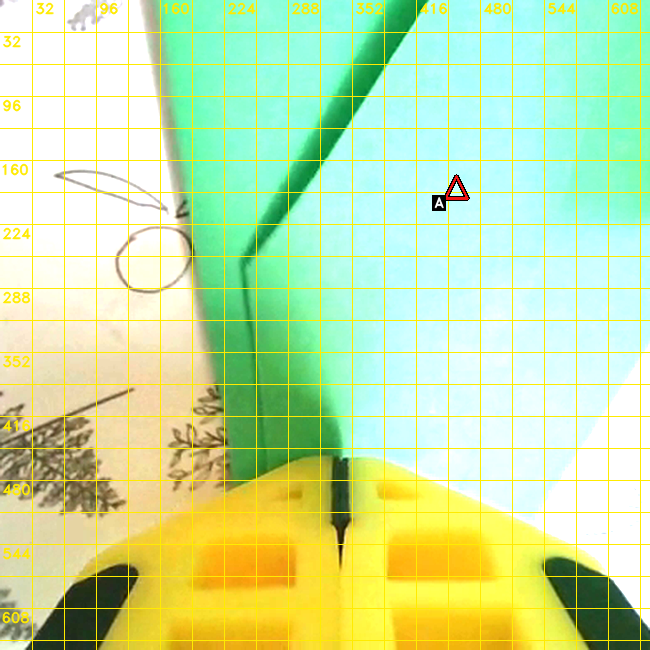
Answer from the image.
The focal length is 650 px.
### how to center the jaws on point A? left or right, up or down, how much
15 millimetres to the right and 42 millimetres up

